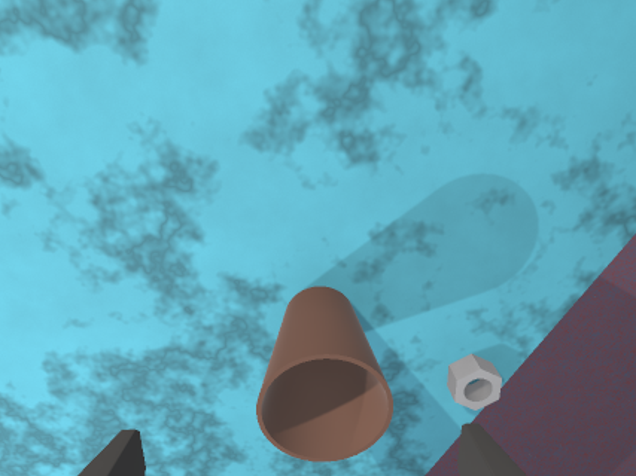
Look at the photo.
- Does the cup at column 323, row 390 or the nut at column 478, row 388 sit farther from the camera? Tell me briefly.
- The nut is more distant.
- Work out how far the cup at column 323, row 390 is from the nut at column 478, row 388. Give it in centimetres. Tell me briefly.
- Approximately 15.1 cm.
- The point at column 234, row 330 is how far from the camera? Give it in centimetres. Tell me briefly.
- It's about 34.2 cm away.
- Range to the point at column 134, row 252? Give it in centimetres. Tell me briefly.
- That's 31.3 cm.
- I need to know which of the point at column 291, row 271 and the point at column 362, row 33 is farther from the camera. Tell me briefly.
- Looks like the point at column 291, row 271.
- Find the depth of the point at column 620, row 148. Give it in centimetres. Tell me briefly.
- Somewhere near 29.4 cm.
